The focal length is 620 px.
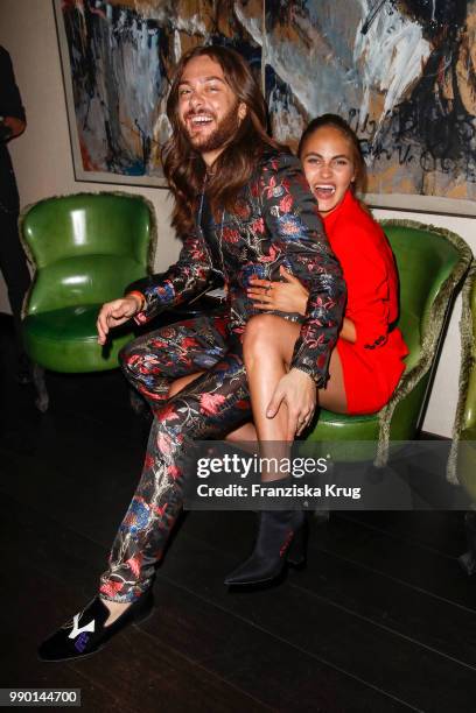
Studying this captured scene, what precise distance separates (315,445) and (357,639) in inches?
21.9

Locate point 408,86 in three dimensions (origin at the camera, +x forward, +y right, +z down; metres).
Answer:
(2.30, 0.64, -1.01)

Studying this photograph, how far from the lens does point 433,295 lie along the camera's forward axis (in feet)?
6.48

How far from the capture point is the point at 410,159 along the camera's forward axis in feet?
7.80

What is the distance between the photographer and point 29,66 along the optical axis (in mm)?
3777

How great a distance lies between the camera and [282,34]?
8.46ft

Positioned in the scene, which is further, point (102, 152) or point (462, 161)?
point (102, 152)

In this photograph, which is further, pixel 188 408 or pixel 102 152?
pixel 102 152

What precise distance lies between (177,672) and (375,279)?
1.21 metres

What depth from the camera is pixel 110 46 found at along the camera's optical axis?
3.26 meters

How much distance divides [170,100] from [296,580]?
154cm

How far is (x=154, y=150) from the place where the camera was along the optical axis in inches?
128

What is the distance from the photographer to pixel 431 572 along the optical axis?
1960 millimetres

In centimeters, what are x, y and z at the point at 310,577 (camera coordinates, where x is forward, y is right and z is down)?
(194, 23, 70)

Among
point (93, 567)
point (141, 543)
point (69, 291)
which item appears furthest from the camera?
point (69, 291)

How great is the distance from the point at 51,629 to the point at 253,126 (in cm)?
158

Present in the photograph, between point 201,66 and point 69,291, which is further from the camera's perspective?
point 69,291

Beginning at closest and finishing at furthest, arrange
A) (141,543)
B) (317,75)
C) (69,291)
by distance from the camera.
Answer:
(141,543)
(317,75)
(69,291)

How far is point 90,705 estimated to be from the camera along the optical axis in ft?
4.95

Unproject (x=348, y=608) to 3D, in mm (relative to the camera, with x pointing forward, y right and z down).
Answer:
(1812, 324, 743)

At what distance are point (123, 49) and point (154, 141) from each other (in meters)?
0.49

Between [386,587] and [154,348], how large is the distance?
3.45 ft

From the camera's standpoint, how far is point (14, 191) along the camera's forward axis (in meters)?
3.64
